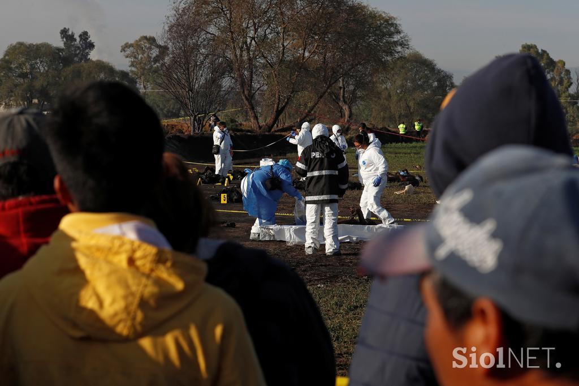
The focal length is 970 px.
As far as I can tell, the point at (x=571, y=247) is 185 cm from the camera.
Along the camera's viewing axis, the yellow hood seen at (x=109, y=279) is 204 cm out.
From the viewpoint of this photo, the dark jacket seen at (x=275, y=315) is 216 cm away.
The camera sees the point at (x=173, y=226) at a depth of 215 cm.
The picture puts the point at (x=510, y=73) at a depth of 206 cm.
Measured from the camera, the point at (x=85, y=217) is 207 cm away.
